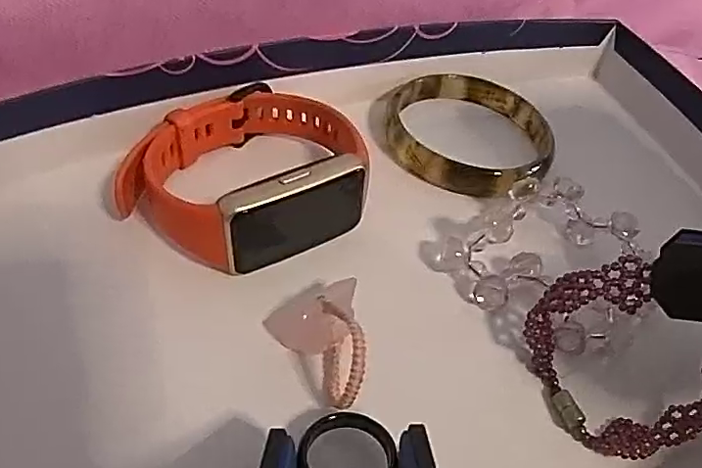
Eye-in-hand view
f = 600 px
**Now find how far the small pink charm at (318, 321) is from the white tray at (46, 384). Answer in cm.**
~7.1 cm

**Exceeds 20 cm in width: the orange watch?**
No.

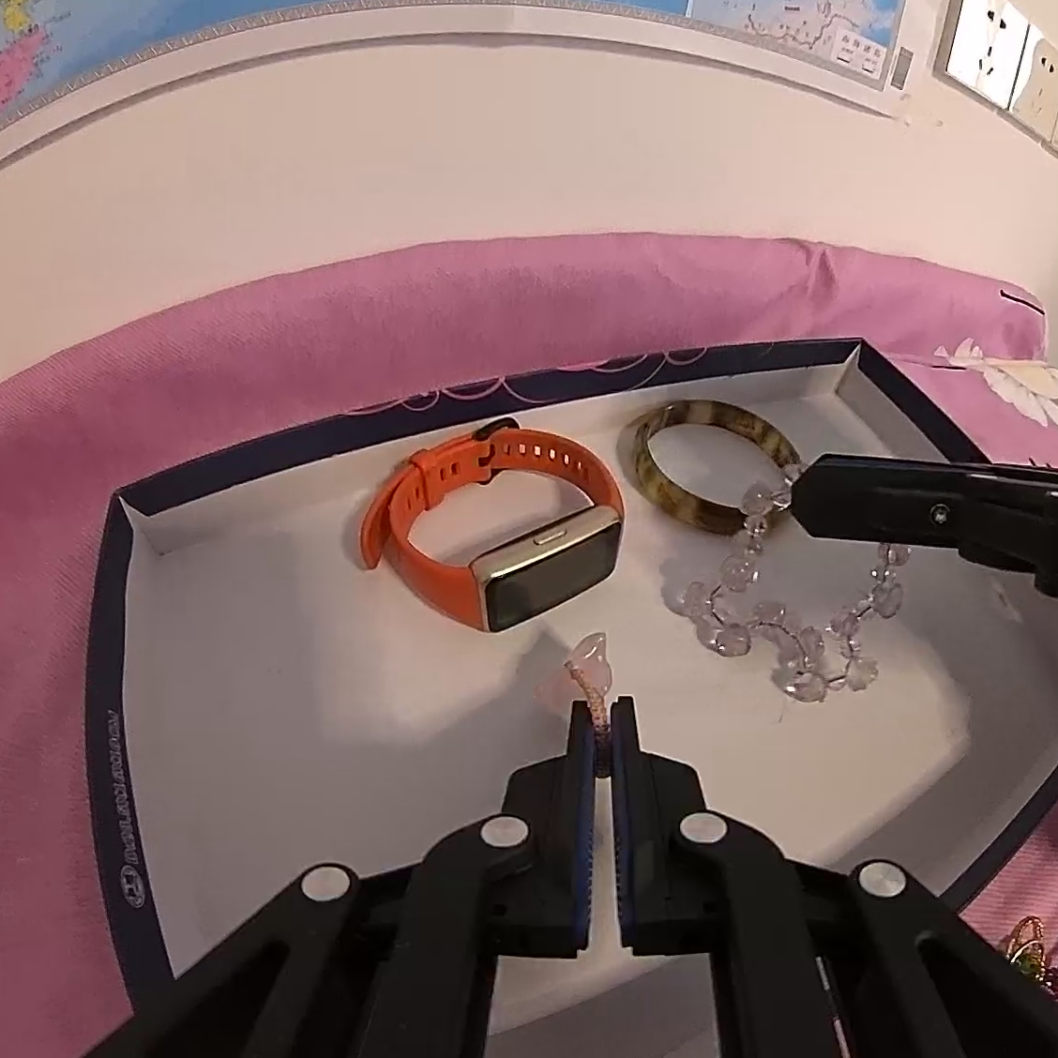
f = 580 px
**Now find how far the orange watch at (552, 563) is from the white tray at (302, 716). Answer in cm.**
~7.5 cm

